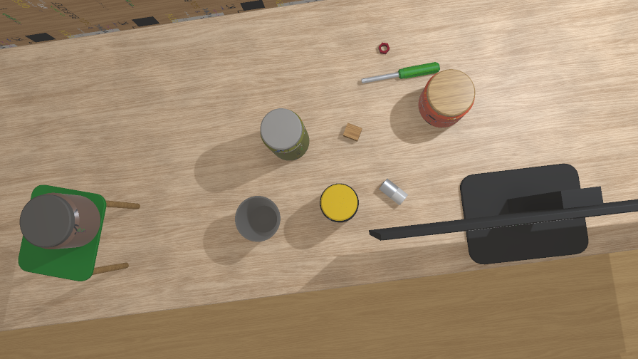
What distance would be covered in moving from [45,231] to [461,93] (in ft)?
2.307

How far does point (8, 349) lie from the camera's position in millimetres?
1710

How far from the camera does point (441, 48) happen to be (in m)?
1.096

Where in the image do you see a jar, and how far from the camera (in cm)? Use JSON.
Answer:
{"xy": [60, 221], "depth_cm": 83.0}

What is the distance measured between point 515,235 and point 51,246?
2.596ft

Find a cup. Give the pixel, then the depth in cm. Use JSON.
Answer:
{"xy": [257, 219], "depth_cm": 108.5}

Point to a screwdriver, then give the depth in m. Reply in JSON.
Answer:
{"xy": [407, 73], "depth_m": 1.076}

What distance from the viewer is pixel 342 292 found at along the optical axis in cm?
167.0

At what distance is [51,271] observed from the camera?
92.4 cm

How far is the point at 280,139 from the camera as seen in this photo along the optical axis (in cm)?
94.7

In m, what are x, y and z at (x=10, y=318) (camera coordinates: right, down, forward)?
(-0.602, 0.272, 1.100)

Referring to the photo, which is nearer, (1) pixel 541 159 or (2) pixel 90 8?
(1) pixel 541 159

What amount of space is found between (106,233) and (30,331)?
84.0cm

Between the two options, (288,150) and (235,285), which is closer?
(288,150)

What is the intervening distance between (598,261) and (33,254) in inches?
57.86

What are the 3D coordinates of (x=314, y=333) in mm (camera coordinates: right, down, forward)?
(-14, 453, 1665)

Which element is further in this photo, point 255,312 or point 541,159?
point 255,312

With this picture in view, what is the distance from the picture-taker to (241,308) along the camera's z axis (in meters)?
1.682

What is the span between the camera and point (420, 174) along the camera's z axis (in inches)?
42.47

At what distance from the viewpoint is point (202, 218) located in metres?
1.095
